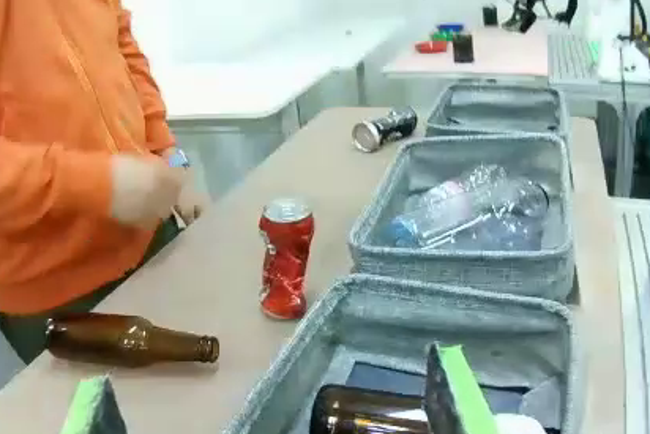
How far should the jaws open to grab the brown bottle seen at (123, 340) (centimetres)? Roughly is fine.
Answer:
The brown bottle seen at (123, 340): about 5 cm.
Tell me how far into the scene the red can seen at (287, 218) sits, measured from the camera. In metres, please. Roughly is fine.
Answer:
The red can seen at (287, 218) sits about 0.56 m away.
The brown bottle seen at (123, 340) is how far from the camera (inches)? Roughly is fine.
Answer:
22 in, roughly.
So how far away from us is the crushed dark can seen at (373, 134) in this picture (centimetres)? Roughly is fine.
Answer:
The depth is 98 cm.
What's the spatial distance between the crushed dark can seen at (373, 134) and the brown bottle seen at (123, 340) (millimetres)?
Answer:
Looks like 607 mm.
